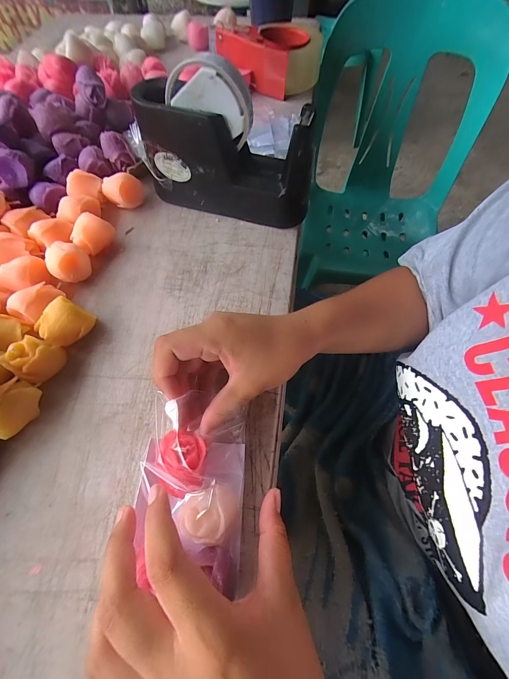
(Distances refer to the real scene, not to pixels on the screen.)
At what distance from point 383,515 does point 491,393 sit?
200 mm

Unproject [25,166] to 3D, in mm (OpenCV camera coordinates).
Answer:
(-247, -187, 312)

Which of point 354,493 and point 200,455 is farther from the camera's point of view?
point 354,493

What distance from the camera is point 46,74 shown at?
42.2cm

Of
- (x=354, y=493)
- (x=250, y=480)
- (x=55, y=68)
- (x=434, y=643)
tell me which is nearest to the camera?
(x=250, y=480)

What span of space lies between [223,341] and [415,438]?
201mm

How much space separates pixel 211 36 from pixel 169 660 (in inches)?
26.78

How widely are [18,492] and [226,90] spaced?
36.4 centimetres

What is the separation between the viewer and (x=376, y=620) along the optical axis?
0.249 meters

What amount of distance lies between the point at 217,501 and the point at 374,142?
102.1 cm

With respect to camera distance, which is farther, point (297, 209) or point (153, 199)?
point (153, 199)

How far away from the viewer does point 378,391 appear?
0.372m

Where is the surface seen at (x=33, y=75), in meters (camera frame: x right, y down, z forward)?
(-0.329, -0.392, 0.430)

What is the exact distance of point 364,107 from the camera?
1.914 meters

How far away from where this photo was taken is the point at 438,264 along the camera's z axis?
0.883 ft

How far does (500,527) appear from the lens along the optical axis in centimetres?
18.9

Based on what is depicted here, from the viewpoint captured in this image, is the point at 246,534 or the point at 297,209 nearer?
the point at 246,534

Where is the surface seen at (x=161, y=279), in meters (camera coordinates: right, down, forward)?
(-0.097, -0.063, 0.303)

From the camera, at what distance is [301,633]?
6.00 inches

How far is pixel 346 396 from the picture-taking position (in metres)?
0.372

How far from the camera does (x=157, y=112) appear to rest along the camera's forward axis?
0.866 feet

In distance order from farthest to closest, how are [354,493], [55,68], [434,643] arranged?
1. [55,68]
2. [354,493]
3. [434,643]

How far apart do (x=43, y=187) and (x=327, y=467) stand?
0.478 m
